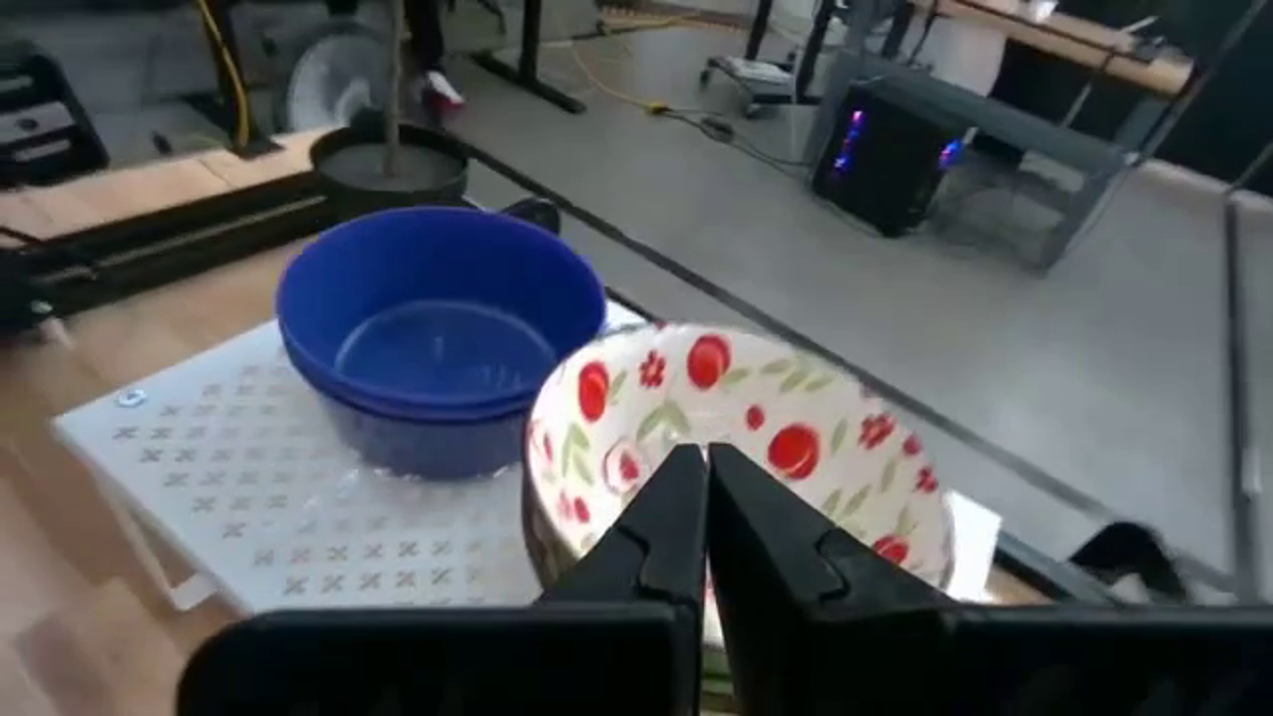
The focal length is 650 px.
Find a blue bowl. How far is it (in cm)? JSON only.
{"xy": [440, 301], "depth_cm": 30.2}
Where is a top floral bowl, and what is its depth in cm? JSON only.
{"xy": [661, 386], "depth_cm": 22.2}
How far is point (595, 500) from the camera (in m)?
0.201
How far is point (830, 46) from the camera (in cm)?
357.2
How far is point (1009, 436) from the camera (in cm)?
194.4
